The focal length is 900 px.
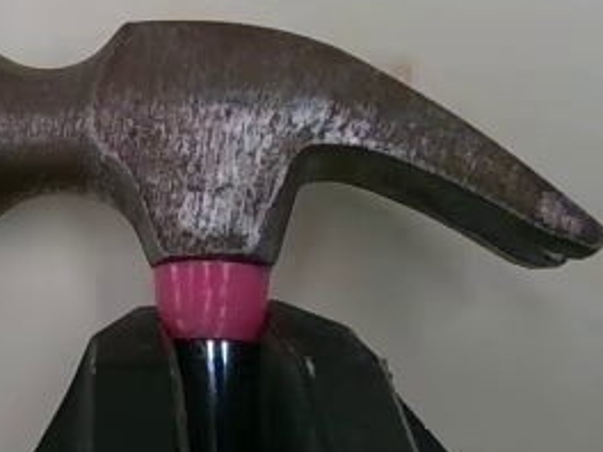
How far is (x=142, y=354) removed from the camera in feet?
0.27

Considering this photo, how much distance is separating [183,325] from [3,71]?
0.04 metres

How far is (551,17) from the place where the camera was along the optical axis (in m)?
0.13

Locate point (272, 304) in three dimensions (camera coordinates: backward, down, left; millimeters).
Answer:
(-97, 9, 3)

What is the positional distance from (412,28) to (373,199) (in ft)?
0.08

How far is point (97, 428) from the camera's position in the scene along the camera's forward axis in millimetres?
71

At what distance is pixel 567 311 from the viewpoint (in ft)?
0.39

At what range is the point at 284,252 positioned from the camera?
114 millimetres

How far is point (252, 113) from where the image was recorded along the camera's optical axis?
3.71 inches

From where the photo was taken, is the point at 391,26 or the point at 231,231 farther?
the point at 391,26

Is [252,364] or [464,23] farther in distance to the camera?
[464,23]

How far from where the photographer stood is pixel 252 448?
3.51 inches

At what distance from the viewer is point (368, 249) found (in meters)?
0.12

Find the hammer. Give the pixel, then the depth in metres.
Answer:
(202, 144), 0.093 metres

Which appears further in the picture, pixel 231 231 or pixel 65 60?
pixel 65 60

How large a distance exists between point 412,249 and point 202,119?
0.04 metres

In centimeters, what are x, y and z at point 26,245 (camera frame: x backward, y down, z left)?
(-10.9, 0.3, 3.4)
